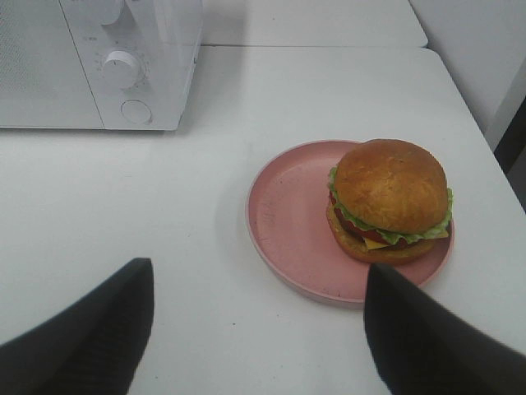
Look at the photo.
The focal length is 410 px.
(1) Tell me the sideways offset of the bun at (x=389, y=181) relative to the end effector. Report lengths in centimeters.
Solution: right by 11.1
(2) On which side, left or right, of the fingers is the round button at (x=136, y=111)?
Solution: left
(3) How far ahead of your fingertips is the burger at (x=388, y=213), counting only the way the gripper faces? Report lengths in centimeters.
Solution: 20.8
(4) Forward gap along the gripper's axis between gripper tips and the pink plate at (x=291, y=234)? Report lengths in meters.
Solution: 0.274
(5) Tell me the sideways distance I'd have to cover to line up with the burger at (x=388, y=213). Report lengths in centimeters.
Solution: right by 10.8
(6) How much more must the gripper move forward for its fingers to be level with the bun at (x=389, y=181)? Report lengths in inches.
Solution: 8.7
